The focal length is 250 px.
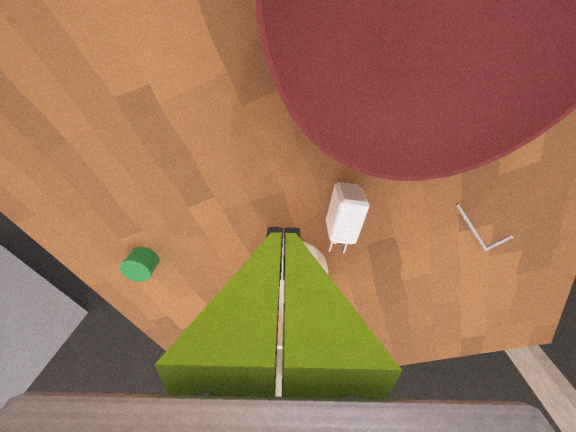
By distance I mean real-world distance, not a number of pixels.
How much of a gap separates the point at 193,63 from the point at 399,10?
131mm

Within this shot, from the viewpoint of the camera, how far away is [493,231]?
0.236 meters

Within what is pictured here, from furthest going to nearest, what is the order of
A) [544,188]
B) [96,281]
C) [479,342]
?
[479,342] → [96,281] → [544,188]

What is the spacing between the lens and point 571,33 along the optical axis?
0.437 ft

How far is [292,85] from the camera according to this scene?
0.140 meters

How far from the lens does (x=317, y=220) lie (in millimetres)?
233

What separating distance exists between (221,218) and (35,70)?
0.164m

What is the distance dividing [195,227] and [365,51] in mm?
199

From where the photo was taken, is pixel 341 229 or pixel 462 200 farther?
pixel 462 200

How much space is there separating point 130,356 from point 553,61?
2.846 m

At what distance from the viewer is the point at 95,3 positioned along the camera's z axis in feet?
0.490

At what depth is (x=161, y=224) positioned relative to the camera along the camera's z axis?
24.0 cm

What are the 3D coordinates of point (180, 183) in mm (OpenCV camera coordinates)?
(-93, -28, 215)

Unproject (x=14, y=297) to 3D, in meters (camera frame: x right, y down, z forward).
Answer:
(-1.607, 0.479, 1.457)

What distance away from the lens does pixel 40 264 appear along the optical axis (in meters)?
1.551

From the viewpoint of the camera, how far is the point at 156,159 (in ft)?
0.668

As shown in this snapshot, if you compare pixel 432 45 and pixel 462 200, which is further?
pixel 462 200
